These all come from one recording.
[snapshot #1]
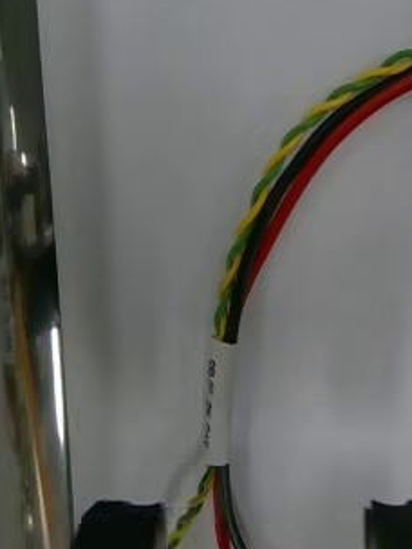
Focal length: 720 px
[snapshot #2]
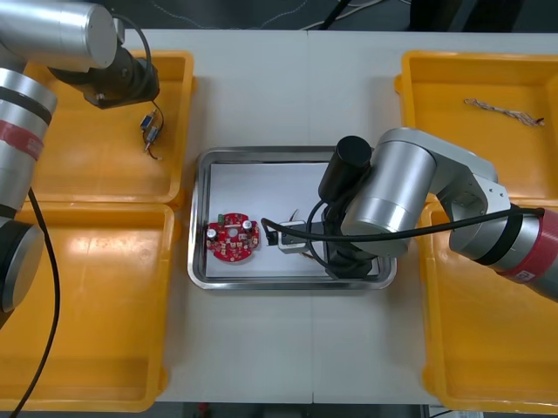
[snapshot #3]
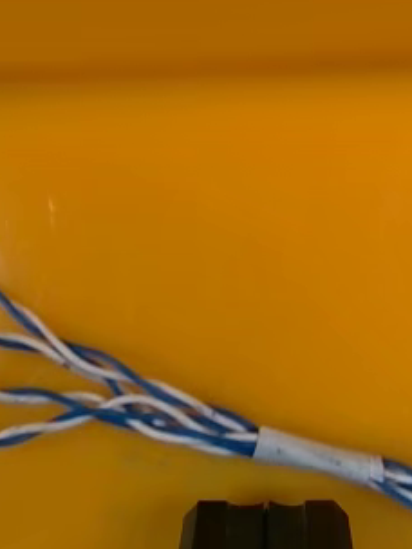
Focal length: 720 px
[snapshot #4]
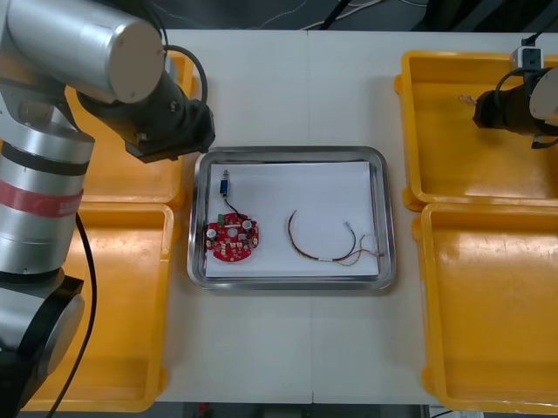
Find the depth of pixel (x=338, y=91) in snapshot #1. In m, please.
0.100 m.

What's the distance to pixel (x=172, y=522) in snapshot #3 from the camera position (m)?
0.115 m.

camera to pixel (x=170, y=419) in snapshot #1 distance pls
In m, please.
0.127 m.

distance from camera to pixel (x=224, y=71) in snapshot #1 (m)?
0.102 m.

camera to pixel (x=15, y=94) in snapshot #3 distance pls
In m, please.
0.118 m.

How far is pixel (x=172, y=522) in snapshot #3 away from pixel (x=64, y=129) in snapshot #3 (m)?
0.064 m.

